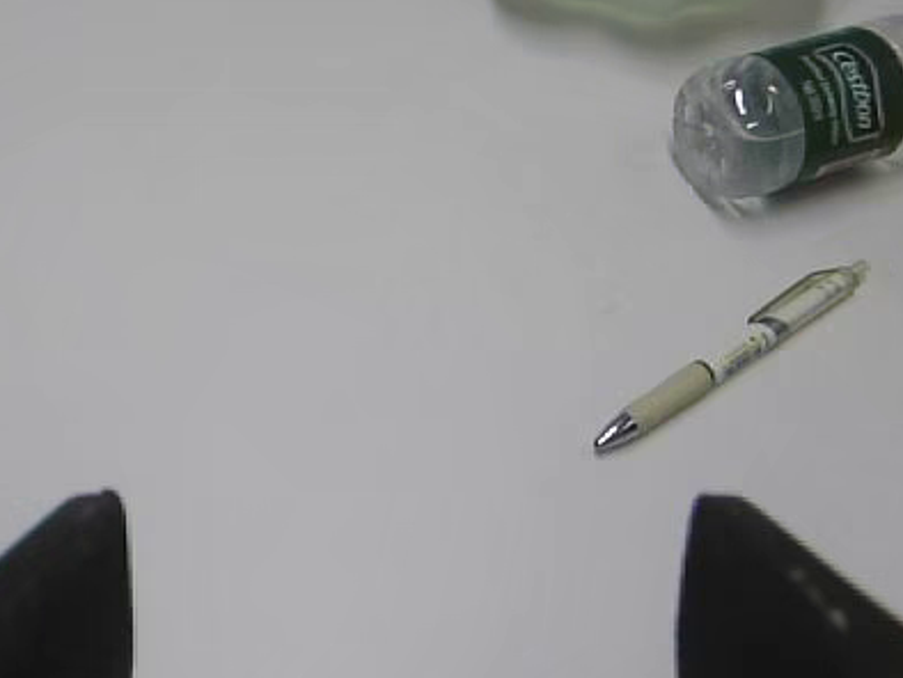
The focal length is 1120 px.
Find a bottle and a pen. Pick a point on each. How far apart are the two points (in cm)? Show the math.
Bottle: at (780, 117), depth: about 45.3 cm
Pen: at (821, 289), depth: about 44.5 cm
Offset across the image: about 7.0 cm
Depth offset = 45.3 - 44.5 = 0.8 cm
Distance = sqrt(offset across the image^2 + depth offset^2) = sqrt(7.0^2 + 0.8^2) = 7.0 cm
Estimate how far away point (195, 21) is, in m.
0.572
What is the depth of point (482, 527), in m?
0.385
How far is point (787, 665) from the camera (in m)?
0.091
